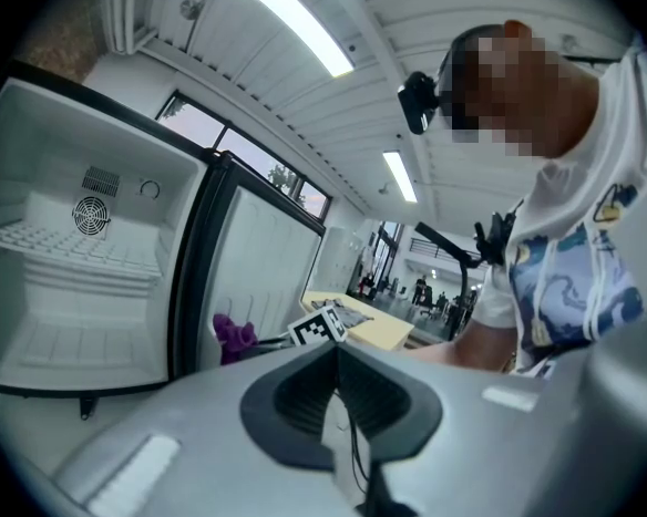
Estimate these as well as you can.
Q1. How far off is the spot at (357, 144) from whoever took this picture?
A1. around 208.8 cm

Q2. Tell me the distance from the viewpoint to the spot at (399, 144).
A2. around 175.0 cm

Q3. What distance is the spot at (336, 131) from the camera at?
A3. around 195.4 cm

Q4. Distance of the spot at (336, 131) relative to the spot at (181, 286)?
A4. around 251.2 cm

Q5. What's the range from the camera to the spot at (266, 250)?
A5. around 34.0 cm

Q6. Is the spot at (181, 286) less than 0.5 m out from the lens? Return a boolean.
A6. true

